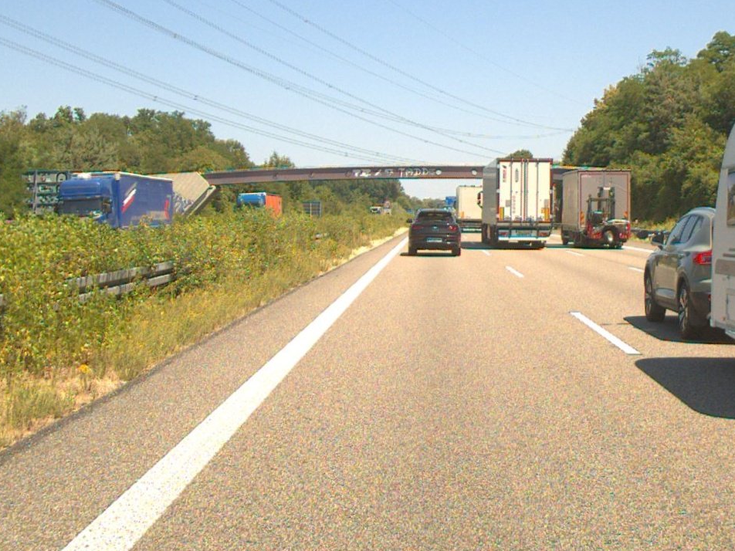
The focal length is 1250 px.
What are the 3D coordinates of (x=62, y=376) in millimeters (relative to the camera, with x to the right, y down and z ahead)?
(-2621, 828, 11032)

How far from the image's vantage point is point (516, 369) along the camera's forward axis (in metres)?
12.3

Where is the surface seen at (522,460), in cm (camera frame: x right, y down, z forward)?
(97, 110, 779)

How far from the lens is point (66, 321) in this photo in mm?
13000

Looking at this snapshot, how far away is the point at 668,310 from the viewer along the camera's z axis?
1690cm

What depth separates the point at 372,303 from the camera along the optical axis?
21581 millimetres

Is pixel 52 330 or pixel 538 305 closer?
pixel 52 330

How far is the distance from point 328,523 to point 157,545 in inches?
33.6

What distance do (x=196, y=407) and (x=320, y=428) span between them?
1.47 m

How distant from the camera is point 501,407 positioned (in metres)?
9.99

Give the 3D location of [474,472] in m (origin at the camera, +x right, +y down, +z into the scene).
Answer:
(0.64, 1.12, 7.47)

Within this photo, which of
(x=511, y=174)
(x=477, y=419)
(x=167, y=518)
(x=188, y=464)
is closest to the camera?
(x=167, y=518)

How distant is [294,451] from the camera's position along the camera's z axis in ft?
27.1

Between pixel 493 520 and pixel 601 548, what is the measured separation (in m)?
0.66

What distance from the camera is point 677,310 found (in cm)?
1684

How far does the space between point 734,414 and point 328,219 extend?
40446 mm

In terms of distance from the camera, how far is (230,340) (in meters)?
15.2

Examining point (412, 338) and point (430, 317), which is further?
point (430, 317)

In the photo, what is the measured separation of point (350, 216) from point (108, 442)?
171ft

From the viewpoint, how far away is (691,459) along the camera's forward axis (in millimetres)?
7838

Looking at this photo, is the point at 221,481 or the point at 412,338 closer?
the point at 221,481

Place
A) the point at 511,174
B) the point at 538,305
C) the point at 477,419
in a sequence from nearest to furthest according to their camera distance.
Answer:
1. the point at 477,419
2. the point at 538,305
3. the point at 511,174

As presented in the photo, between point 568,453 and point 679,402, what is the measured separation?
2.50 metres
